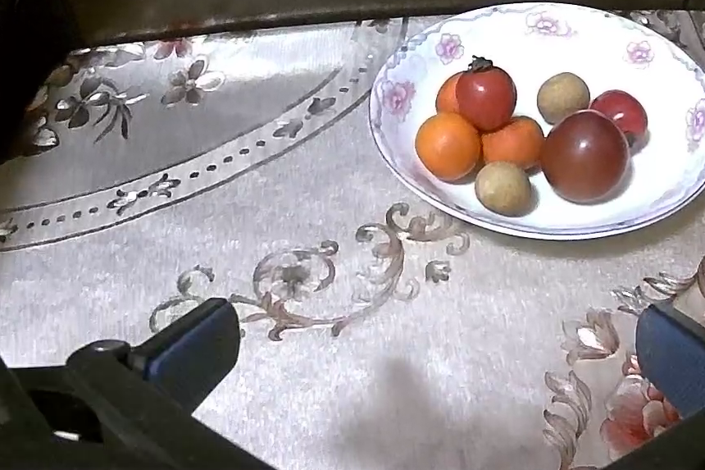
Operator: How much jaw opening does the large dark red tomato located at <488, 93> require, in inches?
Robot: 1.2 in
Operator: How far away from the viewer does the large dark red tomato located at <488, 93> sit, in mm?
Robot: 279 mm
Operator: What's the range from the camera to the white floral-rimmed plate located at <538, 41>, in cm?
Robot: 35.9 cm
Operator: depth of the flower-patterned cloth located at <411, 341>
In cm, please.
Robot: 24.2 cm
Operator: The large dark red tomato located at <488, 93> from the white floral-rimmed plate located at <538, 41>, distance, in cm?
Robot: 9.7 cm
